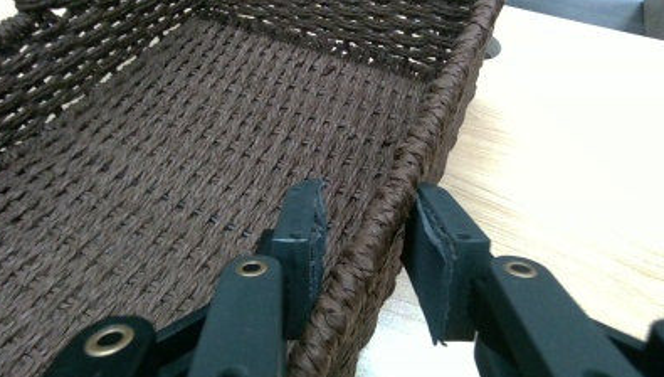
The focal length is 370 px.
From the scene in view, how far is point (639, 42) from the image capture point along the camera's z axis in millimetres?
338

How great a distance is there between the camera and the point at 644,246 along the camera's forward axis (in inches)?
8.57

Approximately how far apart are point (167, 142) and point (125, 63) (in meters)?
0.088

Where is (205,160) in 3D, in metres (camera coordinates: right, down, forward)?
(-0.078, -0.017, 0.226)

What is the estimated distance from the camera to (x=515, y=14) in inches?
14.27

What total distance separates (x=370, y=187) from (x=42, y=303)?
17.5 centimetres

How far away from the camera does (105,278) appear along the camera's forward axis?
18.4cm

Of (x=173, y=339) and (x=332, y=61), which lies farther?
(x=332, y=61)

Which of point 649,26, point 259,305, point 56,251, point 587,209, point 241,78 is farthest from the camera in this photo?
point 649,26

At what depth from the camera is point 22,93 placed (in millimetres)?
218

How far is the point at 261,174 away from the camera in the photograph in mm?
219

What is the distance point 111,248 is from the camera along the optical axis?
0.194m

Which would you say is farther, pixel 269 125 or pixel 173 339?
pixel 269 125

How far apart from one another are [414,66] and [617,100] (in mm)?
176

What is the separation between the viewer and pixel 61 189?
0.706 feet

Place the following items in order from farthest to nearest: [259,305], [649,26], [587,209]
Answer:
[649,26] → [587,209] → [259,305]

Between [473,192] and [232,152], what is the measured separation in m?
0.157

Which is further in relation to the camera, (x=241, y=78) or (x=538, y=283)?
(x=241, y=78)

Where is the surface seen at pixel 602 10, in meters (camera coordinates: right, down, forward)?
(1.123, -0.736, 1.493)

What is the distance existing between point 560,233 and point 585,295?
0.127 ft

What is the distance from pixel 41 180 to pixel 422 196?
0.769ft

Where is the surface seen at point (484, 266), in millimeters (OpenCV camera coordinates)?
(30, 15, 72)

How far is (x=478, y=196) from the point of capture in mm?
238
